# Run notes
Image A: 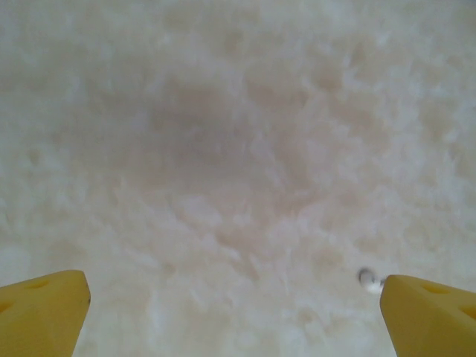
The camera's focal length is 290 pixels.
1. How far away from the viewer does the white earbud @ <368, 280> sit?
263 millimetres
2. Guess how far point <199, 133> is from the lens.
277 millimetres
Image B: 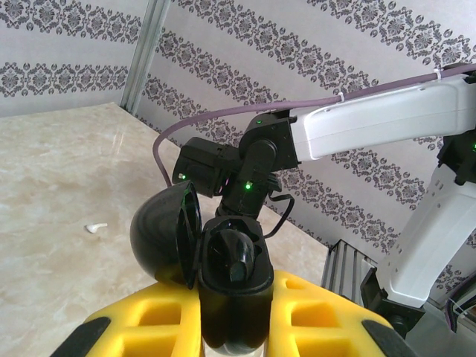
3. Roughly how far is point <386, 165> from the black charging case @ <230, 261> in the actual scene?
707 millimetres
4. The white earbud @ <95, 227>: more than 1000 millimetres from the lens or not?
No
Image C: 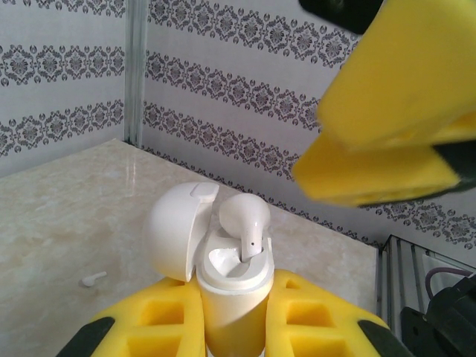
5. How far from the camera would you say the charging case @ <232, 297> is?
70 millimetres
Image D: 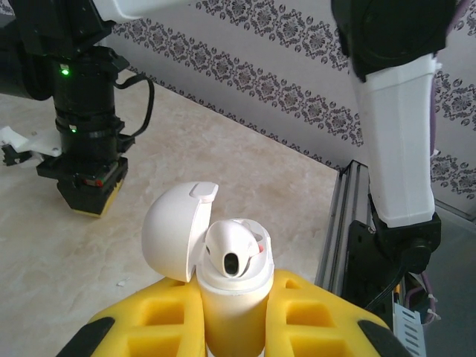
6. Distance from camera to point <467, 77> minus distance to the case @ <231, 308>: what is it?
453 millimetres
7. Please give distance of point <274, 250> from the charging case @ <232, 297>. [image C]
482 millimetres
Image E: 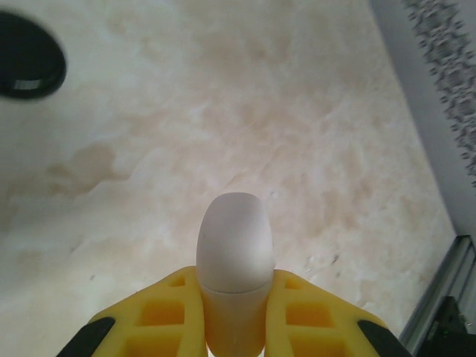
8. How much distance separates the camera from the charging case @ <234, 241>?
72 millimetres
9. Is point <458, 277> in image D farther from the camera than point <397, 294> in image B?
Yes
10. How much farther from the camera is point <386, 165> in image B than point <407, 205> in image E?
228 millimetres
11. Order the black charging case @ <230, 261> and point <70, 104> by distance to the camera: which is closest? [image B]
The black charging case @ <230, 261>
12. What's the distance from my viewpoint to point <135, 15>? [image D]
223 millimetres
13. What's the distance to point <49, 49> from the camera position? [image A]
276 millimetres
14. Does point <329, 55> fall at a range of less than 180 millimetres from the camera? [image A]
No
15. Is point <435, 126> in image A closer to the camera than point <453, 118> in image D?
Yes
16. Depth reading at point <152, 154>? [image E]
205 millimetres
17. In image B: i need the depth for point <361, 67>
635 millimetres
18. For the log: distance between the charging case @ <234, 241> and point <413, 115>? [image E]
691 millimetres
